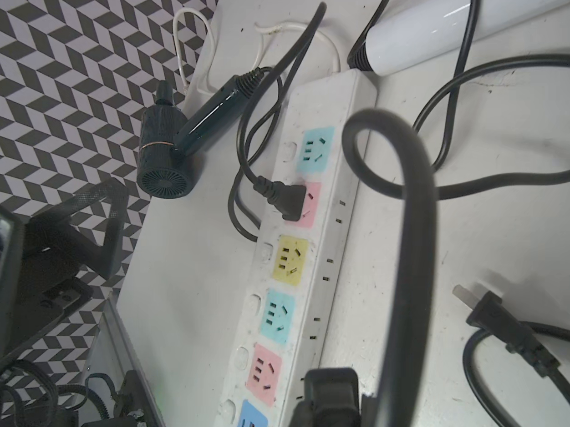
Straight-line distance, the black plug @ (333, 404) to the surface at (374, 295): 135 mm.
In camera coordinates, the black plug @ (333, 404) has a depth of 81 mm.
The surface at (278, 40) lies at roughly 386 mm from the camera.
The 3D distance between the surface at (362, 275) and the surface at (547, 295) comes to 110 mm.
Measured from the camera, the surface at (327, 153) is 236 mm away.
